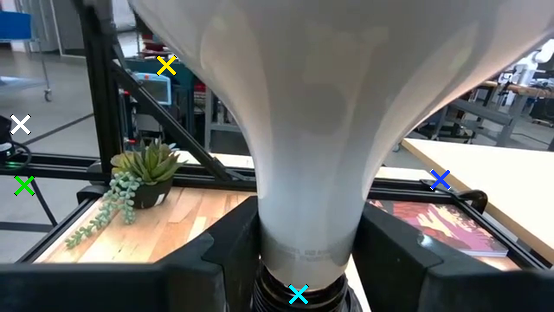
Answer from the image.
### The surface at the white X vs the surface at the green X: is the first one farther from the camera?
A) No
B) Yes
B)

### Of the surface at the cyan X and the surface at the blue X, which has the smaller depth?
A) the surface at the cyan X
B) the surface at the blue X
A)

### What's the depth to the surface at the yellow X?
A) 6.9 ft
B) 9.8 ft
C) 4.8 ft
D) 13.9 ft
A)

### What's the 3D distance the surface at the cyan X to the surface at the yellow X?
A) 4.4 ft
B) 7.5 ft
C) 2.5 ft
B)

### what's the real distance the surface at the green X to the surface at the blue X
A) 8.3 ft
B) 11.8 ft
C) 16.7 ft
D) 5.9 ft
A)

